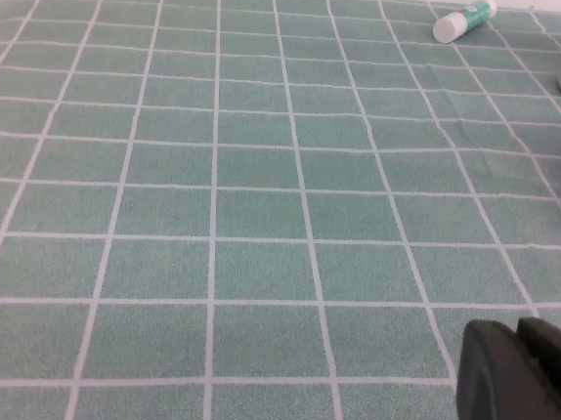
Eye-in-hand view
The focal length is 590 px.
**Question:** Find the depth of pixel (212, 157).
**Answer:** ~34.2cm.

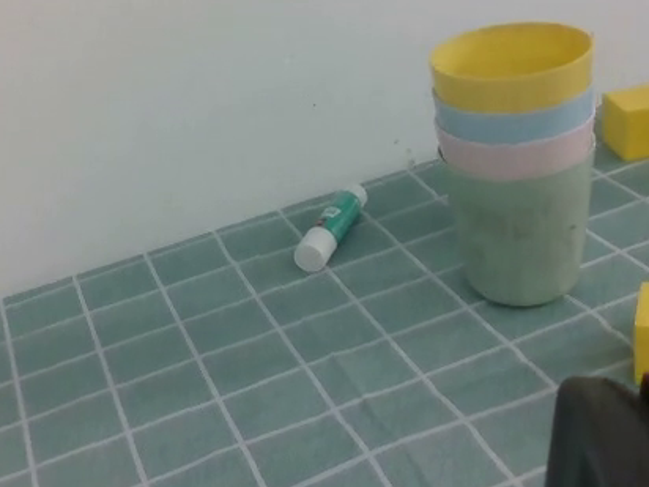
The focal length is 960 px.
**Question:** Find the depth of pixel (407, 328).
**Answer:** ~52.7cm.

